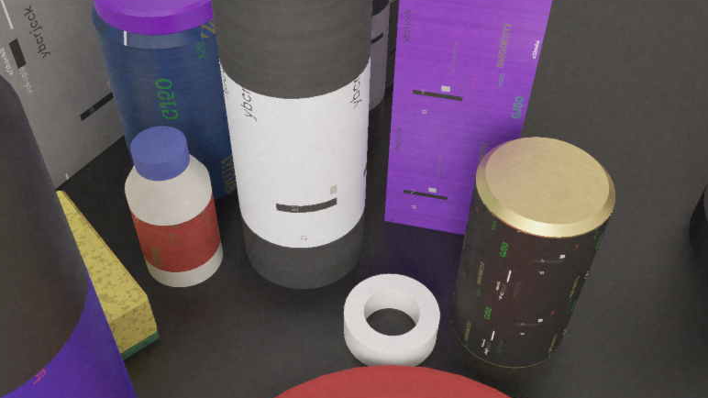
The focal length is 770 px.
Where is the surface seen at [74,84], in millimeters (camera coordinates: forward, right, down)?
(498, -182, -74)

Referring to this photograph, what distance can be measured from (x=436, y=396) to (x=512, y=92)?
16.7 centimetres

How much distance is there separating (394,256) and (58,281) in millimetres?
269

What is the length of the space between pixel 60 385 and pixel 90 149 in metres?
0.299

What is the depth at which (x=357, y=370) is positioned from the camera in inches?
16.25

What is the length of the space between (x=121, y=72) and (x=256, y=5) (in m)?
0.140

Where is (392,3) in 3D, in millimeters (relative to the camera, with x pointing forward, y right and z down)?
(538, 27, -137)

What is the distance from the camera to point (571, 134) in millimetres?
569

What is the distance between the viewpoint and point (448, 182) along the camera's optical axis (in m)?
0.469

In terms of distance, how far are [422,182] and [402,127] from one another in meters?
0.044

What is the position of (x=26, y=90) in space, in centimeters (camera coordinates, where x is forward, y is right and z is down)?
(46.5, -20.0, -6.6)

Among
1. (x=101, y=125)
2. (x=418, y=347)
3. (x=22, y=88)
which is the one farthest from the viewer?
(x=101, y=125)

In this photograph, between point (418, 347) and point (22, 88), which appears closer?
point (418, 347)

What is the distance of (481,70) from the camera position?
404mm

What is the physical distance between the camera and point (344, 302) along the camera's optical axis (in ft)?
1.519

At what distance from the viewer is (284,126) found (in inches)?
14.63

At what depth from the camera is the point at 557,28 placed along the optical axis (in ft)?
2.167

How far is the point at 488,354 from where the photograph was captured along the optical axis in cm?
42.6

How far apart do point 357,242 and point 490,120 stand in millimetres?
110

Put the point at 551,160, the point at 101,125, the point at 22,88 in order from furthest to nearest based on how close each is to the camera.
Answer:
the point at 101,125
the point at 22,88
the point at 551,160

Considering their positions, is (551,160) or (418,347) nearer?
(551,160)

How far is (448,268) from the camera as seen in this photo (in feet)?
1.581
